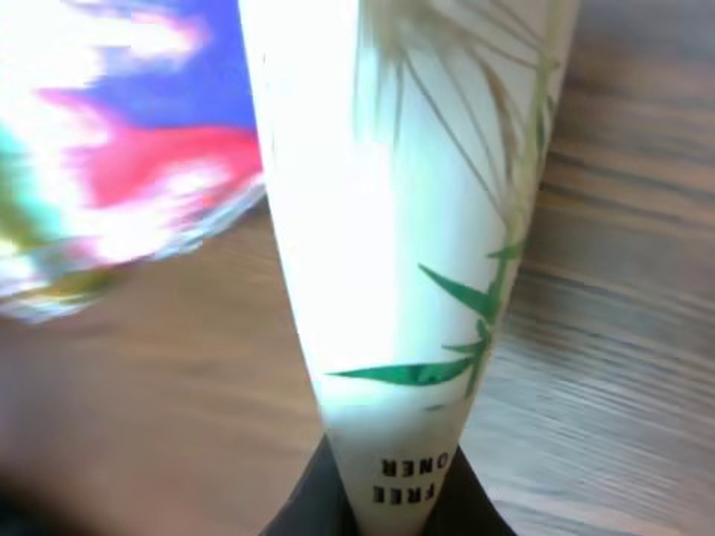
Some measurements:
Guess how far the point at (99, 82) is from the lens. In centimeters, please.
Somewhere near 18.8 cm.
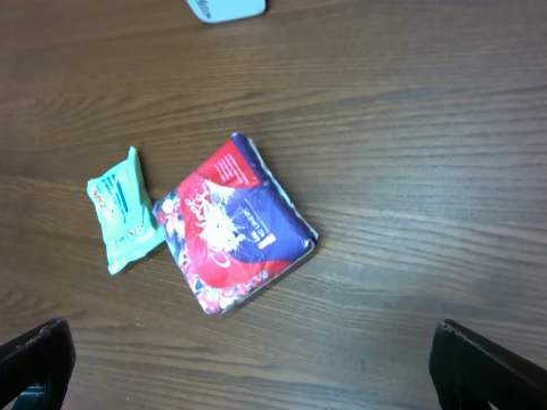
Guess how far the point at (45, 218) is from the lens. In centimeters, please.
Somewhere near 49.7 cm.
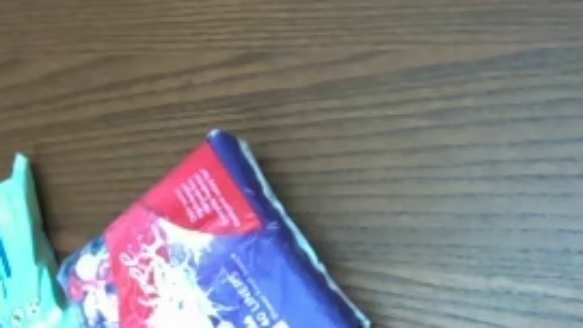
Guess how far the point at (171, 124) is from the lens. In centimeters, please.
Somewhere near 43.6 cm.
